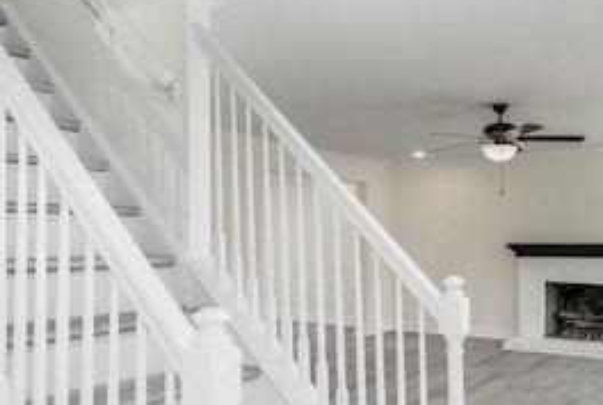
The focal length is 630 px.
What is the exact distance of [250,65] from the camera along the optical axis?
4.23 meters

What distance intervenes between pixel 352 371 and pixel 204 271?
3729 millimetres

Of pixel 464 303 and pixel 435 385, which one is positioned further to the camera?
pixel 435 385

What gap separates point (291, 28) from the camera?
11.5 feet

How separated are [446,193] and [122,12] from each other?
6.05 meters

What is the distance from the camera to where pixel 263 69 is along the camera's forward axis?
433 cm

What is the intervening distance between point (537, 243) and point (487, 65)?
4.22 metres

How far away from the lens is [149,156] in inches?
119

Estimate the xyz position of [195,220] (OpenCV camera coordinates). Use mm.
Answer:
(-435, 90, 2793)

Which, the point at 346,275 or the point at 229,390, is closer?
the point at 229,390

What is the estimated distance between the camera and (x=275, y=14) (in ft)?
10.9

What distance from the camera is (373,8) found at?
315 centimetres

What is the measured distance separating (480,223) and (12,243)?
6592 mm

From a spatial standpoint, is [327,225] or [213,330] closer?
[213,330]

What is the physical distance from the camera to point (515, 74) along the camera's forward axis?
4.17m

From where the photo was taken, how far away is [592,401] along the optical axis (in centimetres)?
472

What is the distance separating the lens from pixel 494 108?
505 centimetres

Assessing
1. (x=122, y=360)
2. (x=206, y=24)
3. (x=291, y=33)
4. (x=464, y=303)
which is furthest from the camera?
(x=291, y=33)

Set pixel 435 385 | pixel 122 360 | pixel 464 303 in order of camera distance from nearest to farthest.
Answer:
pixel 464 303 < pixel 122 360 < pixel 435 385

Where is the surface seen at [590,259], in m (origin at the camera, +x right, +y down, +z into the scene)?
(3.44, 0.68, 7.02)

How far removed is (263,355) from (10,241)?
1046 mm

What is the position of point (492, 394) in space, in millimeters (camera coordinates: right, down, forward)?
(1637, 1638, 5060)

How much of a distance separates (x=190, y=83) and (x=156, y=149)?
355 millimetres
